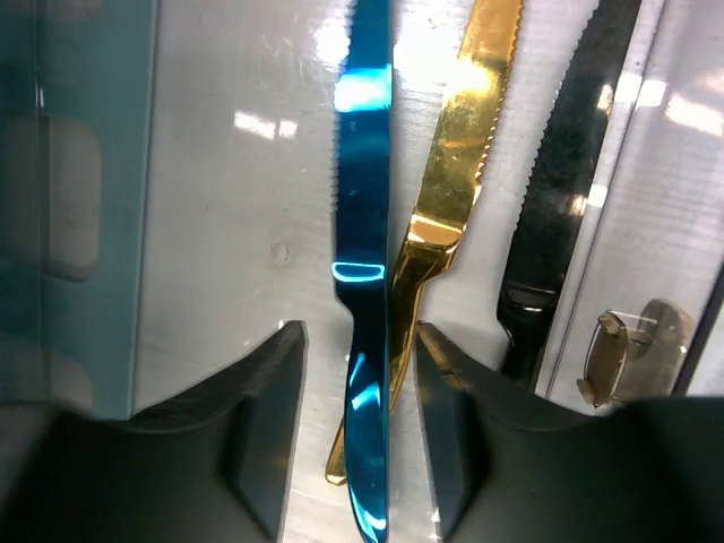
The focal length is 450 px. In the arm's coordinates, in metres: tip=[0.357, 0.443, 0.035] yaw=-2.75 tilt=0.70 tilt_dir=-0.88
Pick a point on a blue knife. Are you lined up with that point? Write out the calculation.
Blue knife: pixel (363, 91)
Where the gripper would land if it went straight down: (363, 325)
Offset right in the picture: about -0.001 m
Offset up in the picture: about 0.079 m
Picture right, in the arm's axes = (cos(yaw), sin(yaw)) = (cos(-2.75), sin(-2.75)) = (-0.924, -0.382)
Picture up, in the arm's axes = (-sin(yaw), cos(yaw)) = (0.382, -0.924)
Move = offset right * picture right + offset up * picture up = -0.001 * (-0.924, -0.382) + 0.079 * (0.382, -0.924) = (0.031, -0.073) m
Target = tip + move = (0.357, 0.443) + (0.031, -0.073) = (0.388, 0.370) m
Length of the move = sqrt(0.031^2 + (-0.073)^2) = 0.079 m
Lined up (within 0.02 m)? 0.079 >= 0.02, so no
